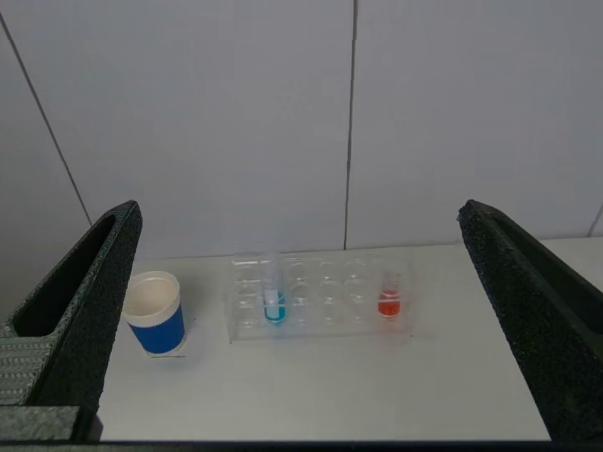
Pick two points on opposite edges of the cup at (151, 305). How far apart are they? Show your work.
Real size ≈ 10.7 cm
Edges: (147, 271), (157, 354)
Size in the image = √((157 − 147)² + (354 − 271)²) = 84 px
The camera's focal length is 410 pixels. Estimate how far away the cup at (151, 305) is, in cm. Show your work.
Distance = focal length × real size ÷ size in the image = 410 × 10.7 ÷ 84 = 52.2 cm
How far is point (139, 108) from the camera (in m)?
0.527
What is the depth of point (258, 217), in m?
0.635
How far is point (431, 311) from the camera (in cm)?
55.7
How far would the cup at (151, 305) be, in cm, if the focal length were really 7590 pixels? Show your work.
Distance = focal length × real size ÷ size in the image = 7590 × 10.7 ÷ 84 = 966.8 cm
